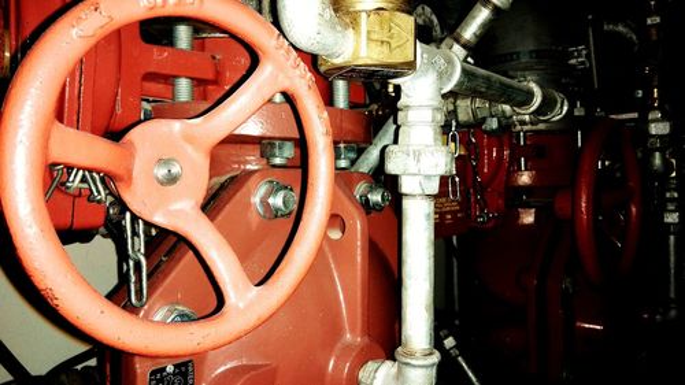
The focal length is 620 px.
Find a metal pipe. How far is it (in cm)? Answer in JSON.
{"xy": [417, 273], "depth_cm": 54.6}
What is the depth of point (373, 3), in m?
0.482
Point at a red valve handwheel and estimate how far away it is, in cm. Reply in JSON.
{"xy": [607, 204], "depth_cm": 90.1}
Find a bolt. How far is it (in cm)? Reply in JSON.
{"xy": [274, 200], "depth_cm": 54.8}
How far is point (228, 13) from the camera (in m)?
0.400
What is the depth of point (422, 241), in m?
0.545
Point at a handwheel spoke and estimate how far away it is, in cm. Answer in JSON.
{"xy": [213, 254], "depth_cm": 42.4}
